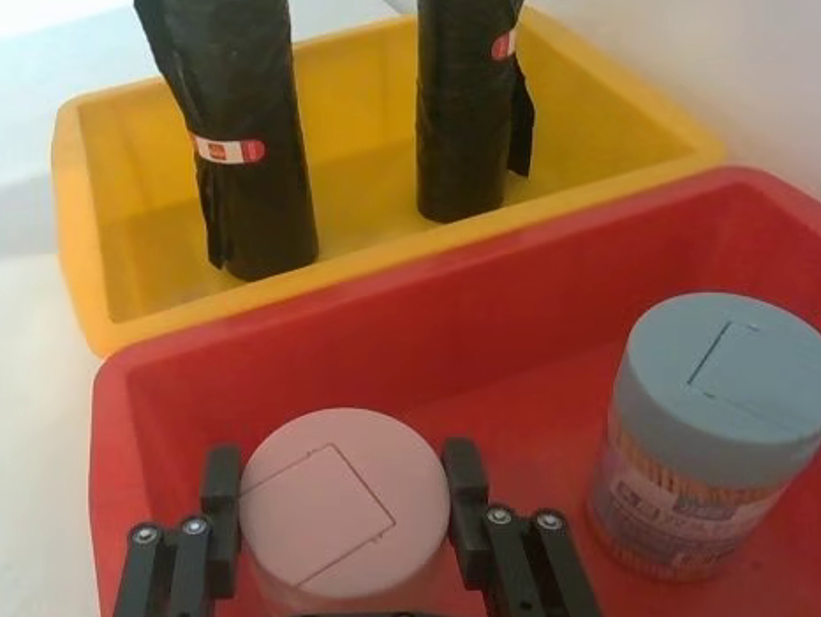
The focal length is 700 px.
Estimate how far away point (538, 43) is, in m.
0.326
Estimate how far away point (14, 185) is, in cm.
41.0
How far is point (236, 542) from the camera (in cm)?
15.2
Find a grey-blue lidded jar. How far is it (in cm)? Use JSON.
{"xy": [717, 399], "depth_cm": 16.2}
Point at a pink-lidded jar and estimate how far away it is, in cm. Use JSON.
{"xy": [330, 524], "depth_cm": 15.8}
